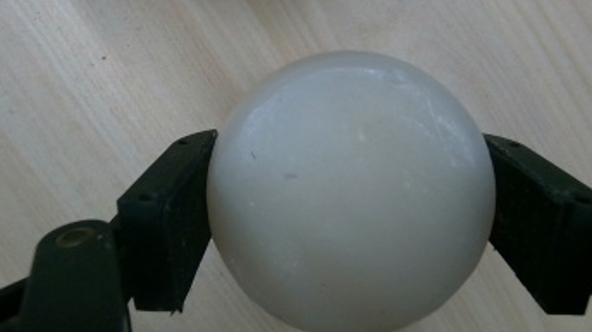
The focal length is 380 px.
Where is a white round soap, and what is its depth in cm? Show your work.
Position in the image: (350, 179)
Edges: (249, 94), (450, 295)
Span in the image = √((450 − 249)² + (295 − 94)²) = 284 px
True span ≈ 6.0 cm
Depth = focal length × true span / span in the image = 380 × 6.0 / 284 = 8.0 cm
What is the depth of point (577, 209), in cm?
6.5
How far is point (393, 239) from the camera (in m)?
0.076
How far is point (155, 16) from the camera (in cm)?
13.9
